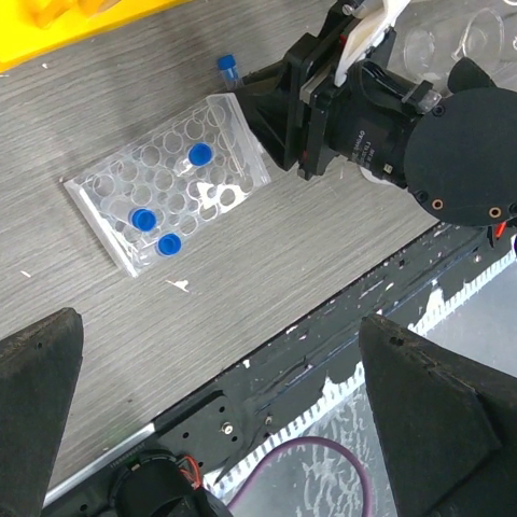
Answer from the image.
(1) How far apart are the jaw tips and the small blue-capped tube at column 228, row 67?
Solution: about 26.5 centimeters
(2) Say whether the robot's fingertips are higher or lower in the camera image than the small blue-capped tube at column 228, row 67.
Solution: lower
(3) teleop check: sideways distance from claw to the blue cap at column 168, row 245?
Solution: left 3.3 centimeters
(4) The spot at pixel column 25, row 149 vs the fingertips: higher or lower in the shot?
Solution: higher
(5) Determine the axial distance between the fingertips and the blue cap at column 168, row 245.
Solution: about 10.9 centimeters
